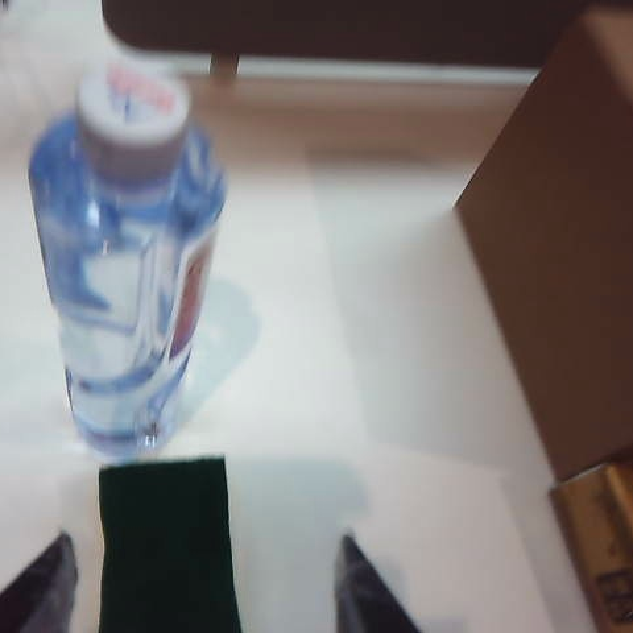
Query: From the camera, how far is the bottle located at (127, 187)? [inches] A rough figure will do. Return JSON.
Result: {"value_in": 6}
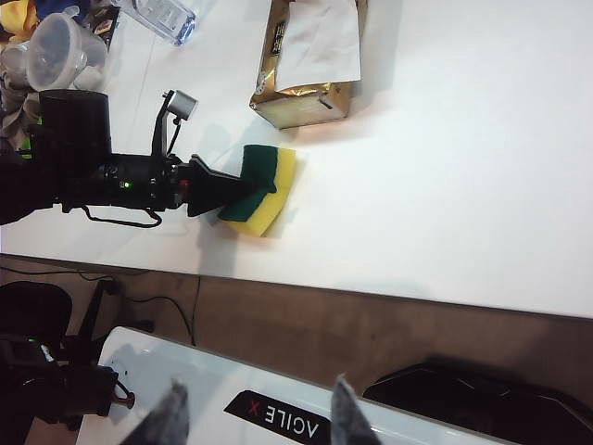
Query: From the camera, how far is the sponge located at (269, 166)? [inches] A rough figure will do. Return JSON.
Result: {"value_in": 18}
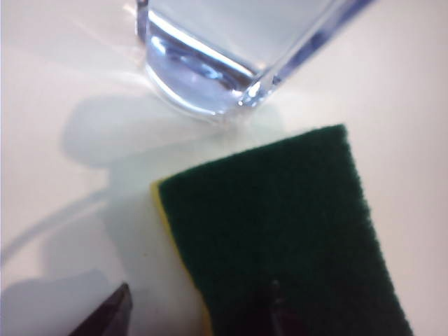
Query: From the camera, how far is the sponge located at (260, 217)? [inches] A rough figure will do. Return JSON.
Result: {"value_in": 5}
